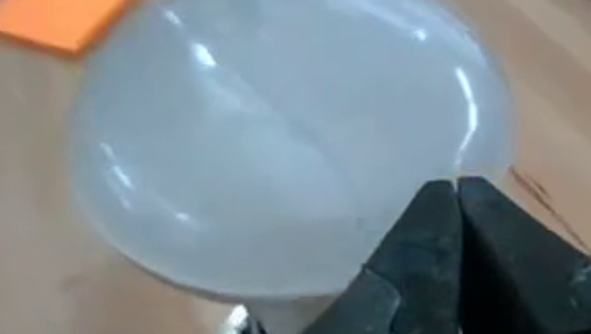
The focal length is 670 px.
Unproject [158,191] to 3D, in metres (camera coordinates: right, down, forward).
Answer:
(-0.025, 0.004, 0.134)

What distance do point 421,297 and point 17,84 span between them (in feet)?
1.255

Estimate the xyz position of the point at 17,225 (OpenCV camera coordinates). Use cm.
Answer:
(-12.8, 2.6, 34.2)

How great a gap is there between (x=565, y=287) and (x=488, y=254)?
13mm

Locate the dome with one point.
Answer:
[287,127]

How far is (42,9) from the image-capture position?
44.1cm

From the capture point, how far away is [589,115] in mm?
355

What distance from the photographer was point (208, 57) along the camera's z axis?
0.156m

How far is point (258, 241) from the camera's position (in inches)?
5.00

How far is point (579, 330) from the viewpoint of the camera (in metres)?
0.059

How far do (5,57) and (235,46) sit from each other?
1.018 feet

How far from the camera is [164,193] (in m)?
0.134

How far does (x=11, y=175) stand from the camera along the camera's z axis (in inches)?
14.28

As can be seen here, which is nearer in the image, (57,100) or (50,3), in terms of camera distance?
(57,100)

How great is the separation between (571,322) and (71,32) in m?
0.407

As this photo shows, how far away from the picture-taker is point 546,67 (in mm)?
382
